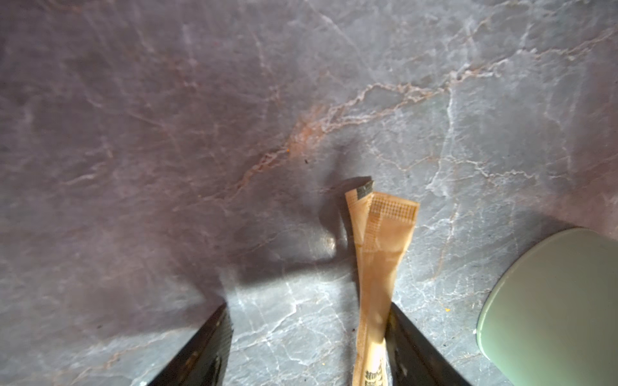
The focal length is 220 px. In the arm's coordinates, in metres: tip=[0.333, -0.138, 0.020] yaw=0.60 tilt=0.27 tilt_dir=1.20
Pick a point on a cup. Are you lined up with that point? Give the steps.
Cup: pixel (551, 307)
Going straight down, the gripper lands at: (302, 299)
Gap right in the image ≈ 0.125 m
Gap up in the image ≈ -0.010 m
Image right, in the arm's axes = (cos(yaw), sin(yaw)) = (cos(0.60), sin(0.60)) = (0.825, 0.565)
Image up, in the arm's axes = (-sin(yaw), cos(yaw)) = (-0.565, 0.825)
Move = gap right · image right + gap up · image up = 0.125 · (0.825, 0.565) + (-0.010) · (-0.565, 0.825) = (0.109, 0.062) m
Target = tip + move = (0.333, -0.138) + (0.109, 0.062) = (0.442, -0.076) m
Distance to move = √(0.109² + 0.062²) = 0.125 m
Lined up (within 0.02 m)? 0.125 ≥ 0.02, so no
